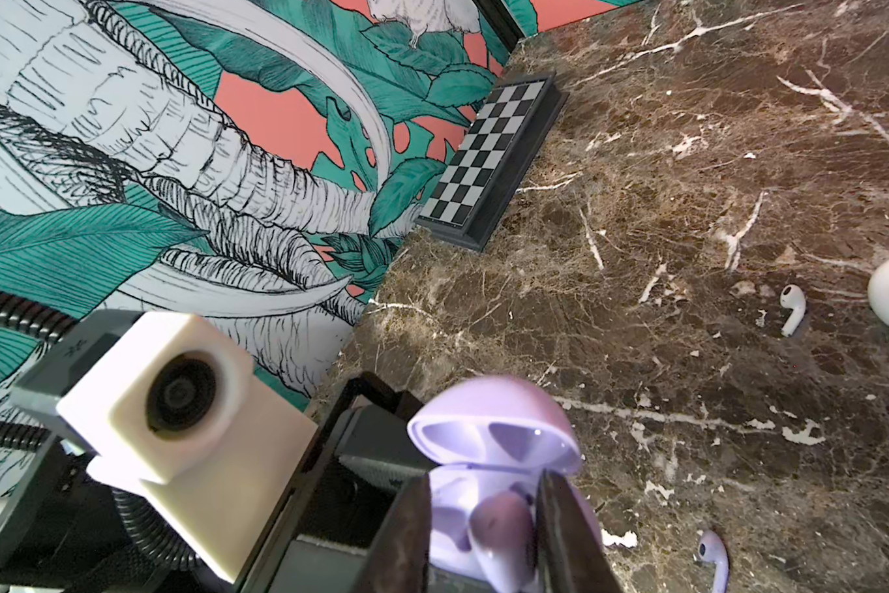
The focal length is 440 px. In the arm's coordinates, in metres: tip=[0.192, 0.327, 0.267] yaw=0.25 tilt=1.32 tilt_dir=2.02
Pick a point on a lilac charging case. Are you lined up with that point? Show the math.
Lilac charging case: at (491, 428)
Going straight down, the gripper lands at: (492, 504)
Error right in the image ≈ 0.002 m
Error up in the image ≈ 0.014 m
Image right, in the arm's axes = (cos(yaw), sin(yaw)) = (cos(0.25), sin(0.25)) = (0.969, 0.247)
Image up, in the arm's axes = (-sin(yaw), cos(yaw)) = (-0.247, 0.969)
Move = error right × image right + error up × image up = 0.002 × (0.969, 0.247) + 0.014 × (-0.247, 0.969) = (-0.002, 0.014) m
Target = tip + move = (0.192, 0.327) + (-0.002, 0.014) = (0.190, 0.341) m
Length of the move = √((-0.002)² + 0.014²) = 0.014 m
Lined up (within 0.02 m)? 0.014 < 0.02, so yes
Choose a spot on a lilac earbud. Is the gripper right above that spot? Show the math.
Lilac earbud: at (499, 523)
Going straight down, the gripper lands at: (492, 504)
Error right in the image ≈ 0.002 m
Error up in the image ≈ -0.005 m
Image right, in the arm's axes = (cos(yaw), sin(yaw)) = (cos(0.25), sin(0.25)) = (0.969, 0.247)
Image up, in the arm's axes = (-sin(yaw), cos(yaw)) = (-0.247, 0.969)
Move = error right × image right + error up × image up = 0.002 × (0.969, 0.247) + (-0.005) × (-0.247, 0.969) = (0.003, -0.004) m
Target = tip + move = (0.192, 0.327) + (0.003, -0.004) = (0.195, 0.323) m
Length of the move = √(0.003² + (-0.004)²) = 0.005 m
Lined up (within 0.02 m)? 0.005 < 0.02, so yes
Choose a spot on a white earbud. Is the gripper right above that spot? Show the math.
White earbud: at (791, 298)
Going straight down, the gripper lands at: (492, 504)
Error right in the image ≈ 0.087 m
Error up in the image ≈ 0.155 m
Image right, in the arm's axes = (cos(yaw), sin(yaw)) = (cos(0.25), sin(0.25)) = (0.969, 0.247)
Image up, in the arm's axes = (-sin(yaw), cos(yaw)) = (-0.247, 0.969)
Move = error right × image right + error up × image up = 0.087 × (0.969, 0.247) + 0.155 × (-0.247, 0.969) = (0.046, 0.172) m
Target = tip + move = (0.192, 0.327) + (0.046, 0.172) = (0.238, 0.499) m
Length of the move = √(0.046² + 0.172²) = 0.178 m
Lined up (within 0.02 m)? 0.178 ≥ 0.02, so no
